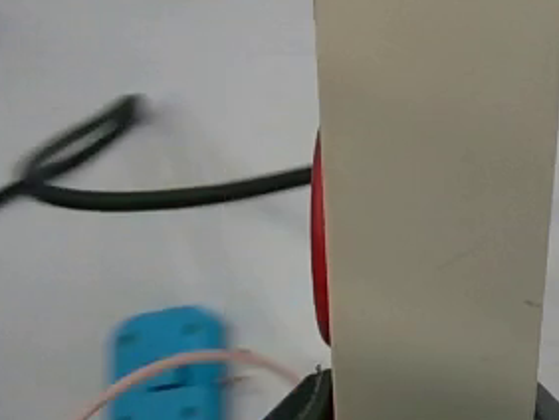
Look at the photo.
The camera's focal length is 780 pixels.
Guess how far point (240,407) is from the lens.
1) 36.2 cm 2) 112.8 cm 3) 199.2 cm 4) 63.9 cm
1)
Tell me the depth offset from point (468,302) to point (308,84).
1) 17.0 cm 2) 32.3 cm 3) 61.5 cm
2)
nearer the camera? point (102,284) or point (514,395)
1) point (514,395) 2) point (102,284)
1)
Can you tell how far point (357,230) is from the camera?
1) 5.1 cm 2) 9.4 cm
2)
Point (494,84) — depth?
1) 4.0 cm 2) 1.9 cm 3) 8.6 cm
3)
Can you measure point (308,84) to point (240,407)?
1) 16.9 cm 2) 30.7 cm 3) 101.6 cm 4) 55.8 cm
1)
